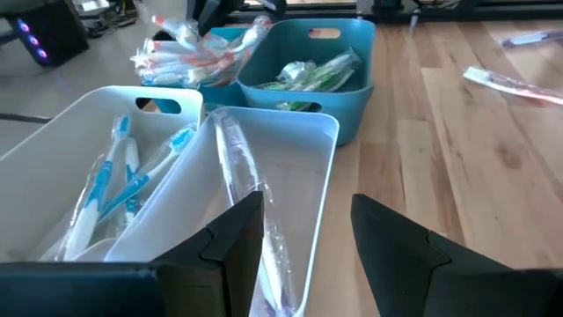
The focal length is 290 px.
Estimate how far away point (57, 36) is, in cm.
269.6
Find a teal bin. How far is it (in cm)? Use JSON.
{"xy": [288, 45], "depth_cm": 43.0}
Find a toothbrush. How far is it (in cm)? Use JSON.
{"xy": [177, 142], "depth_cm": 27.8}
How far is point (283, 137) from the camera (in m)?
0.29
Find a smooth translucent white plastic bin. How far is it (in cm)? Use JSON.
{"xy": [46, 165], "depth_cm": 26.3}
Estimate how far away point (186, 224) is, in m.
0.25
